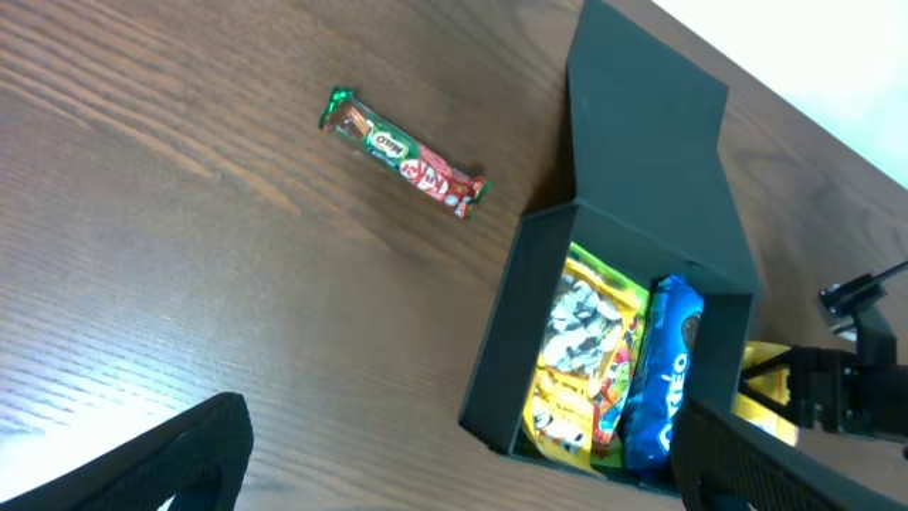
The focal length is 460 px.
the blue Oreo biscuit packet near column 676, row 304 forward distance from tips along the gripper's pointing direction (inches) ... 11.0
left or right from the jaws to the blue Oreo biscuit packet ... right
